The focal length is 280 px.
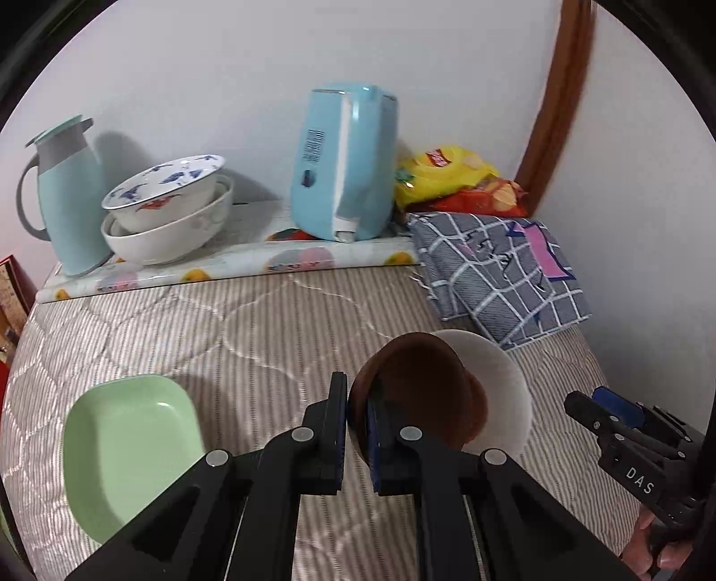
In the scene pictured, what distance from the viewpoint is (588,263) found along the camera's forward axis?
39.8cm

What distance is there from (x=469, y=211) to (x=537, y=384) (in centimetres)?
26.9

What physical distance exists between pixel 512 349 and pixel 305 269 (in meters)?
0.27

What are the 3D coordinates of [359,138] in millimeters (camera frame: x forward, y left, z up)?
(220, -5, 160)

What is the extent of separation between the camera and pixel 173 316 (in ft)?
0.86

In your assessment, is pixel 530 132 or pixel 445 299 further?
pixel 530 132

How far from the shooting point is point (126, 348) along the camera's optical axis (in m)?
0.23

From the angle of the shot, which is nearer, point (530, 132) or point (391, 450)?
point (391, 450)

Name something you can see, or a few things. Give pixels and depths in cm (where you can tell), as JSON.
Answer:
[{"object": "green dish", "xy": [121, 447]}, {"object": "striped mattress", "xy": [251, 331], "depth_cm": 26.6}]

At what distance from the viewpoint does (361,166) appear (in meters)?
0.23

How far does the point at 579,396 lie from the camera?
13.8 centimetres

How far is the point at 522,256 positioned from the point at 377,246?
0.21 meters

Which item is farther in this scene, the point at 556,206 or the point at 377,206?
the point at 556,206

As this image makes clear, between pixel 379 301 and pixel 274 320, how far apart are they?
119 mm

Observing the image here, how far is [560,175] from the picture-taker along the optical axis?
1.369ft

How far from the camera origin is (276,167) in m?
0.40

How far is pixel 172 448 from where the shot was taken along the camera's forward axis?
166mm

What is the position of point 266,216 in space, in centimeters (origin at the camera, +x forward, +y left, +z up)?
(39.9, 13.8, 14.9)
